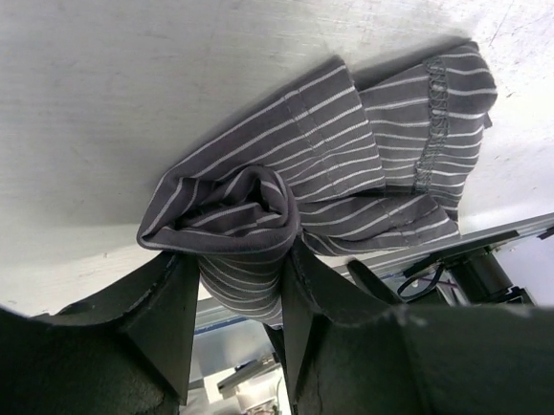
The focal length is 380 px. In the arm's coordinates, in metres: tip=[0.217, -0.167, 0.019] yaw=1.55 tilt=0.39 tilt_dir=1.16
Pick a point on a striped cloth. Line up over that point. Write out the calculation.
Striped cloth: at (344, 168)
Going straight down, the gripper lands at: (241, 233)
Offset right in the image ≈ 0.035 m
Offset up in the image ≈ 0.033 m
Image right, in the arm's axes = (cos(yaw), sin(yaw)) = (cos(1.55), sin(1.55)) = (0.021, 1.000)
Image up, in the arm's axes = (-sin(yaw), cos(yaw)) = (-1.000, 0.021)
Move = offset right × image right + offset up × image up = 0.035 × (0.021, 1.000) + 0.033 × (-1.000, 0.021) = (-0.032, 0.036) m
Target = tip + move = (0.217, -0.167) + (-0.032, 0.036) = (0.185, -0.131) m
Distance to move = √((-0.032)² + 0.036²) = 0.048 m
Lined up to begin with (within 0.02 m)? 0.048 ≥ 0.02, so no
